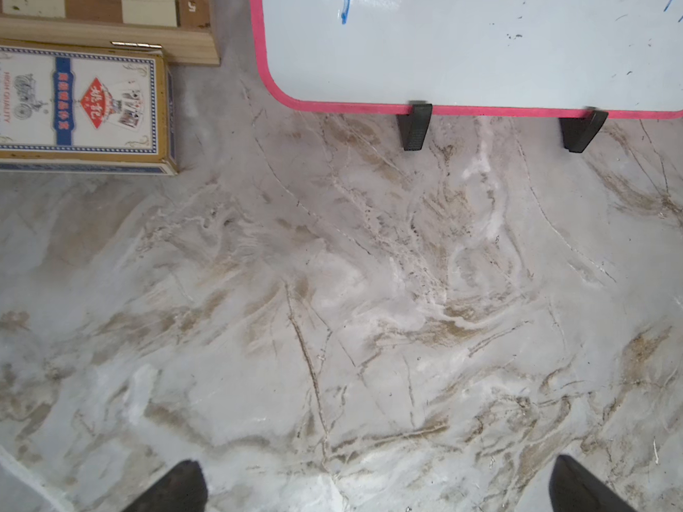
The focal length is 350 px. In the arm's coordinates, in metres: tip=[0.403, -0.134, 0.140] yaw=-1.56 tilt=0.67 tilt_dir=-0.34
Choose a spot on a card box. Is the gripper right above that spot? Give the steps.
Card box: at (69, 105)
Where the gripper would land: (324, 397)
Offset right in the image ~ -0.137 m
Offset up in the image ~ 0.147 m
Image right, in the arm's axes = (cos(yaw), sin(yaw)) = (cos(-1.56), sin(-1.56)) = (0.011, -1.000)
Image up, in the arm's axes = (-sin(yaw), cos(yaw)) = (1.000, 0.011)
Move = offset right * image right + offset up * image up = -0.137 * (0.011, -1.000) + 0.147 * (1.000, 0.011) = (0.145, 0.139) m
New position = tip + move = (0.403, -0.134) + (0.145, 0.139) = (0.548, 0.005) m
Length of the move = sqrt(0.145**2 + 0.139**2) = 0.201 m
Lined up (within 0.02 m)? 0.201 >= 0.02, so no
